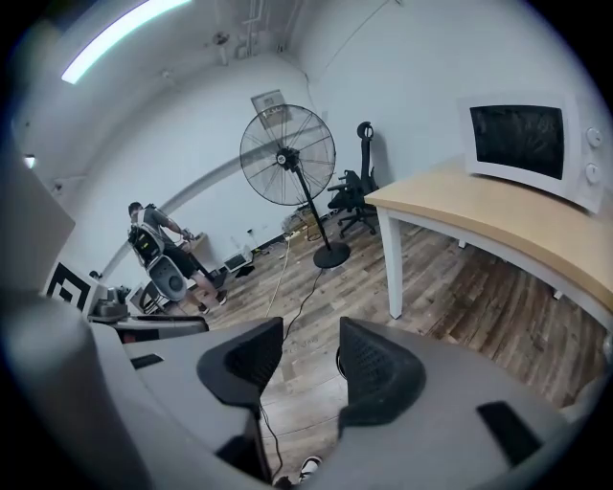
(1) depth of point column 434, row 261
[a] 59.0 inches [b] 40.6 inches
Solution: b
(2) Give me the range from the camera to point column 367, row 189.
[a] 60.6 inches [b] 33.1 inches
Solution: a
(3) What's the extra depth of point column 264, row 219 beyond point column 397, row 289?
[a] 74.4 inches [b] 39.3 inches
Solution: a
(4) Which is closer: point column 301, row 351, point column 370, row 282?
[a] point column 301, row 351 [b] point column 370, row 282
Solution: a
